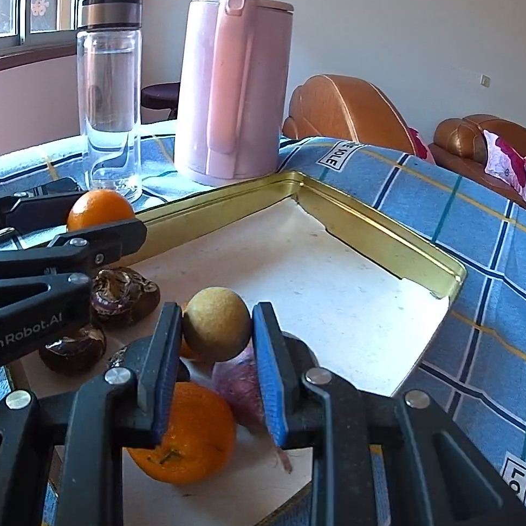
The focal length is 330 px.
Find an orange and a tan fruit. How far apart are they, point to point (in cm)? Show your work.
Orange: at (196, 446), depth ≈ 10.7 cm
Tan fruit: at (217, 324), depth ≈ 11.1 cm
Difference across the image ≈ 5.1 cm
Depth difference = 11.1 − 10.7 = 0.4 cm
Straight-line distance = √(difference across the image² + depth difference²) = √(5.1² + 0.4²) = 5.1 cm
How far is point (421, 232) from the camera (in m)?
0.310
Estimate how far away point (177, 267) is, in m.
0.256
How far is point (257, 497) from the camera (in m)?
0.115
